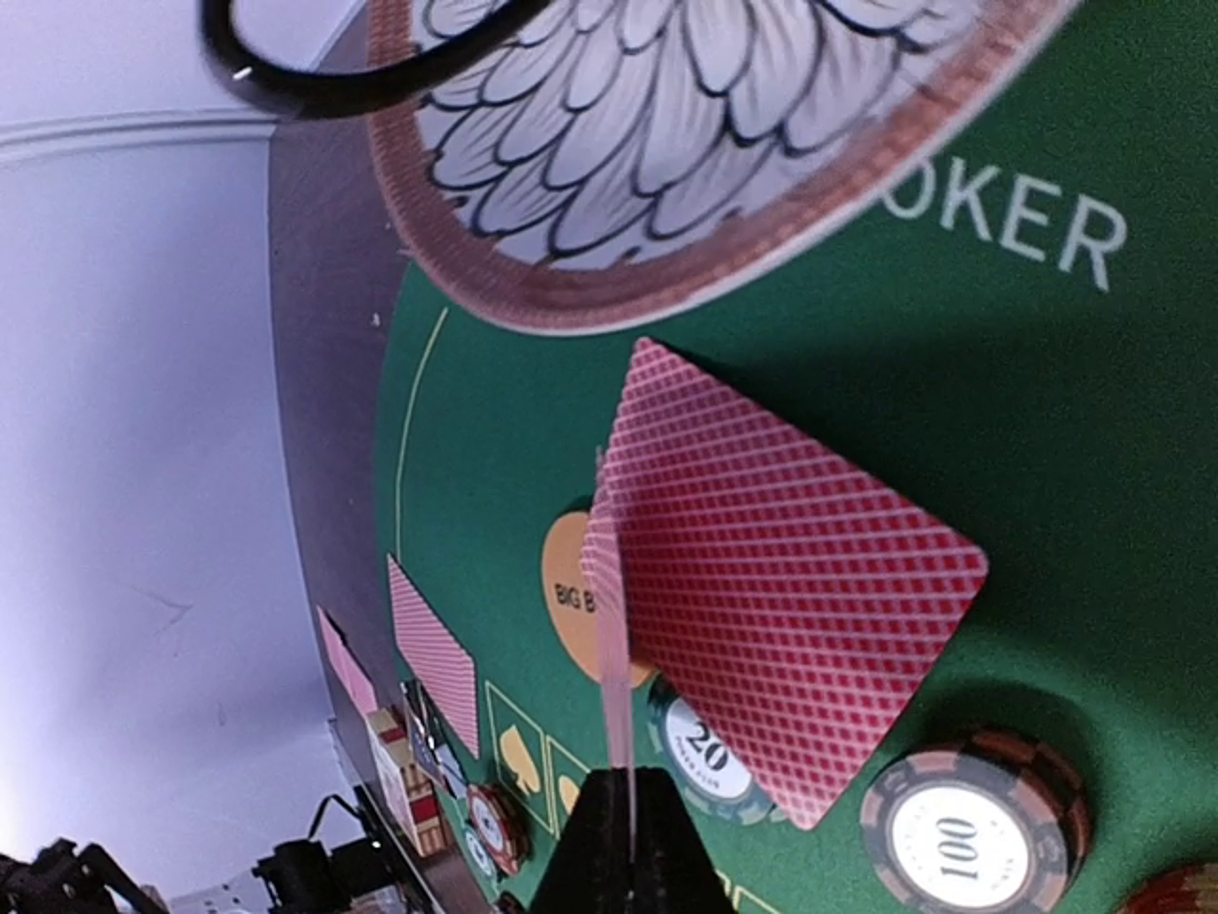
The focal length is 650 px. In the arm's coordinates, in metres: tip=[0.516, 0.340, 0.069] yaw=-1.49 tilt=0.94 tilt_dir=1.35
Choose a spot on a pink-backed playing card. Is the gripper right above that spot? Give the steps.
Pink-backed playing card: at (802, 595)
Going straight down, the gripper lands at: (767, 724)
Gap right in the image ≈ 0.002 m
Gap up in the image ≈ 0.026 m
Image right, in the arm's axes = (cos(yaw), sin(yaw)) = (cos(-1.49), sin(-1.49)) = (0.081, -0.997)
Image up, in the arm's axes = (-sin(yaw), cos(yaw)) = (0.997, 0.081)
Move = gap right × image right + gap up × image up = 0.002 × (0.081, -0.997) + 0.026 × (0.997, 0.081) = (0.026, 0.000) m
New position = tip + move = (0.516, 0.340) + (0.026, 0.000) = (0.542, 0.340) m
Length of the move = √(0.026² + 0.000²) = 0.026 m
Lined up (within 0.02 m)? 0.026 ≥ 0.02, so no
